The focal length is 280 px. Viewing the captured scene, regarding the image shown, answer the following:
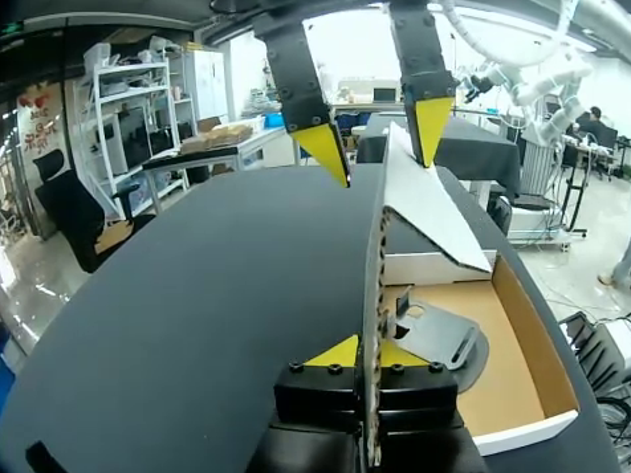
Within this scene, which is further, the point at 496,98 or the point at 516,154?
the point at 496,98

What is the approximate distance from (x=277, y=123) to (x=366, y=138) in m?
0.983

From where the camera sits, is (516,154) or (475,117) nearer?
(516,154)

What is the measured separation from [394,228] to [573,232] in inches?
83.08

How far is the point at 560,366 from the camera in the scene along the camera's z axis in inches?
5.15

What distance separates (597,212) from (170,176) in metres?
4.832

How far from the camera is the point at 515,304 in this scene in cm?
21.5

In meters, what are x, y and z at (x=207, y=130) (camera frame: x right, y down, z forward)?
(-0.810, -0.757, 1.829)

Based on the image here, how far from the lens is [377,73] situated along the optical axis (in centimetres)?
382.2

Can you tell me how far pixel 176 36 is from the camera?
305.4 centimetres

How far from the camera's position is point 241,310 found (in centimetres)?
29.8

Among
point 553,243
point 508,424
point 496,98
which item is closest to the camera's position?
point 508,424

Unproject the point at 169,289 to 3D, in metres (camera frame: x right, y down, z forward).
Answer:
(-0.206, 0.071, 0.346)

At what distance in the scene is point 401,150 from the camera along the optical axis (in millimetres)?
142

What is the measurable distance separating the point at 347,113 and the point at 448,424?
4300 mm

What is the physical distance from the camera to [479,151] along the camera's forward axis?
1017 mm

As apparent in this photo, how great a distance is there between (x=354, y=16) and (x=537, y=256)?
4.278 metres

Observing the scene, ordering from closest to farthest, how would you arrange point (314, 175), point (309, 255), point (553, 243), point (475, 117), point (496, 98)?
point (309, 255) < point (314, 175) < point (553, 243) < point (496, 98) < point (475, 117)

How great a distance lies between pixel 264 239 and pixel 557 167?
6.420ft

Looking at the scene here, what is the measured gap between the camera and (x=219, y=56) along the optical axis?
3.416 metres

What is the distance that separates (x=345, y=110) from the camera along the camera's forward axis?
12.787ft

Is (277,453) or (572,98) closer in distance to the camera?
(277,453)

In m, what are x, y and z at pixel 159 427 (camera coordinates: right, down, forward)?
(-0.146, 0.161, 0.174)
